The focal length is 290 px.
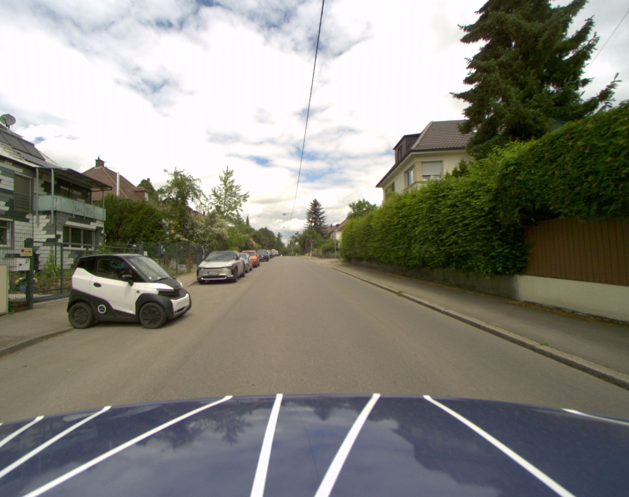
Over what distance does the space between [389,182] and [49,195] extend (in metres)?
25.8

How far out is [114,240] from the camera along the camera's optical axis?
24128 mm

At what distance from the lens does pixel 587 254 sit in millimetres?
5964

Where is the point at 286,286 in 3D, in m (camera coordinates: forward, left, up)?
(12.98, 1.35, -1.72)

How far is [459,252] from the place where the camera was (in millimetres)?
8792

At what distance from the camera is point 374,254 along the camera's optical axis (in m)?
16.1

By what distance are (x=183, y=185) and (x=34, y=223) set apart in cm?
1012

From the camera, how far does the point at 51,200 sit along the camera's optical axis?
50.3 feet

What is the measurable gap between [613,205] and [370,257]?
1275 centimetres

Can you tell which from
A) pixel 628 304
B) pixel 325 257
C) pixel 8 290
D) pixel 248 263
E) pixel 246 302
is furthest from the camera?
pixel 325 257

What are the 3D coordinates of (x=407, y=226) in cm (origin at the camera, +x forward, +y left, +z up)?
(1177, -354, 84)

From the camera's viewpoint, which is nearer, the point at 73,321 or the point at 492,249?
the point at 73,321

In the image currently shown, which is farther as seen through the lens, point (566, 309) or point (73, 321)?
point (566, 309)

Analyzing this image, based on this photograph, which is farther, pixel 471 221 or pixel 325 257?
pixel 325 257

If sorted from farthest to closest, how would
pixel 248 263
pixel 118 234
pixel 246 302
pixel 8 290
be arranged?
pixel 118 234, pixel 248 263, pixel 246 302, pixel 8 290

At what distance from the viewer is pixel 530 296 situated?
718 centimetres

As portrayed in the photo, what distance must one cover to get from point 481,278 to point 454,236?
52.3 inches

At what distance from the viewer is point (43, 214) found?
15.4 metres

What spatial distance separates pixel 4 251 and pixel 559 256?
12.1 m

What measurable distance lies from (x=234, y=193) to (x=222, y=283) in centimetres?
2156

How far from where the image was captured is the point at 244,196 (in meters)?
32.0

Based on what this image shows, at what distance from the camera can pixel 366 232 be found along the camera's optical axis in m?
17.5

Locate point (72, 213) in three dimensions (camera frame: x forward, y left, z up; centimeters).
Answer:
(1670, 1566, 225)
